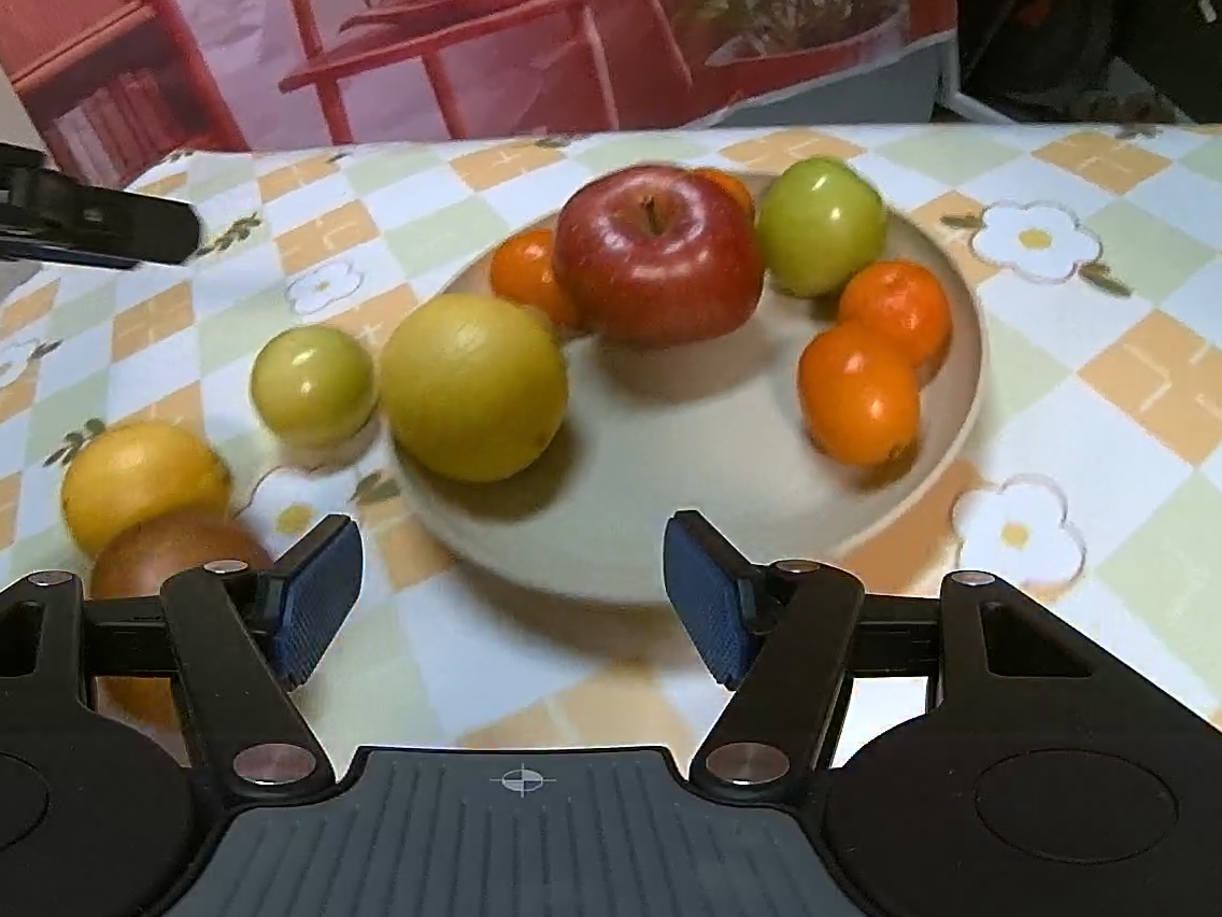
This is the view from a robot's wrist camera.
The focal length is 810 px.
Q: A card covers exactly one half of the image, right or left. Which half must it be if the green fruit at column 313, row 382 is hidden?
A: Left
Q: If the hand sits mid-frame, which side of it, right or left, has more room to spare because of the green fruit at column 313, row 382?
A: Right
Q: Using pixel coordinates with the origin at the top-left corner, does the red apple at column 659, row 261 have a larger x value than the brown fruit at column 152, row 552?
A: Yes
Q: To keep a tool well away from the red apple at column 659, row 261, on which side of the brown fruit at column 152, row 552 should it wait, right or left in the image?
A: Left
